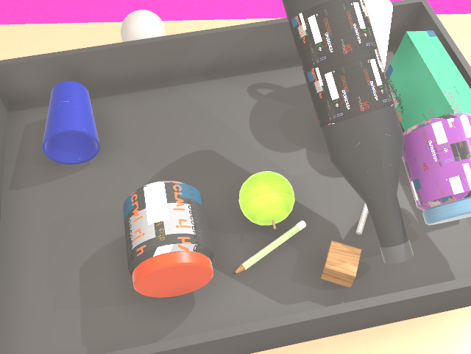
Measured point to point, the bottle at (354, 108) and the spot at (107, 57) are 349 millimeters apart.
The vector from the cup at (70, 118) to the jar at (167, 240) has a length of 217 millimeters.
The bottle at (354, 108) has a depth from the camera of 460 millimeters.
Looking through the camera, the jar at (167, 240) is about 465 millimeters away.
The depth of the cup at (70, 118) is 581 millimeters.
The real-world distance between the ball at (142, 26) and the spot at (246, 262) is approximately 362 millimeters.
The picture puts the ball at (142, 26) at a depth of 680 millimeters.
The vector from the spot at (227, 321) to the spot at (210, 197) has a length of 152 millimeters.
